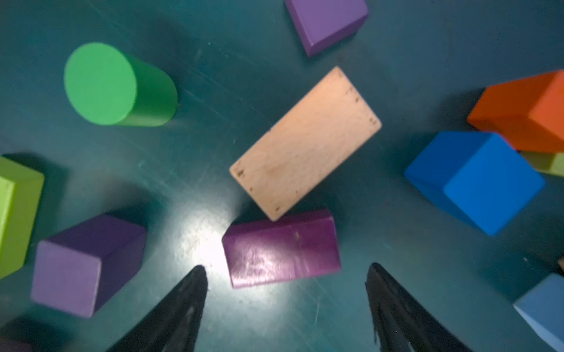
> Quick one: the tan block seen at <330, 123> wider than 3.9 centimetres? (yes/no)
No.
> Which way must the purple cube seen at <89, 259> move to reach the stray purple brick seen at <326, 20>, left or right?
Right.
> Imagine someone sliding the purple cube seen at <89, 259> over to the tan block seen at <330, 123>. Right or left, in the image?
Right.
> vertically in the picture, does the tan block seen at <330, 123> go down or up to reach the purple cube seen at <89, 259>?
Down.
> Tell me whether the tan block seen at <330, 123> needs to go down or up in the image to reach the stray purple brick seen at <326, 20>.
Up.
